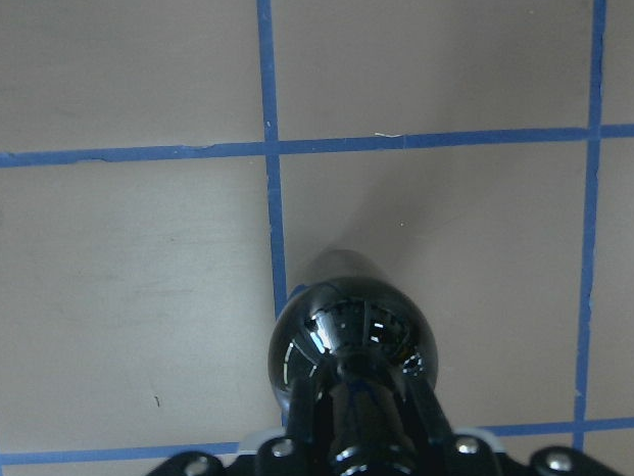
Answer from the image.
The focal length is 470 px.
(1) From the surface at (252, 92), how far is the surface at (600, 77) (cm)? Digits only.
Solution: 26
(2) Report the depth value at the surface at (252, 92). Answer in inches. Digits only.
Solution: 13
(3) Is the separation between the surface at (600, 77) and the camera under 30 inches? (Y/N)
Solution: Y
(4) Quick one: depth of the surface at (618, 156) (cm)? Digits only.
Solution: 35
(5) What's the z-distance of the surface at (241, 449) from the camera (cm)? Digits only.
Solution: 36
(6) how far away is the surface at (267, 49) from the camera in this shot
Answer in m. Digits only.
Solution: 0.34
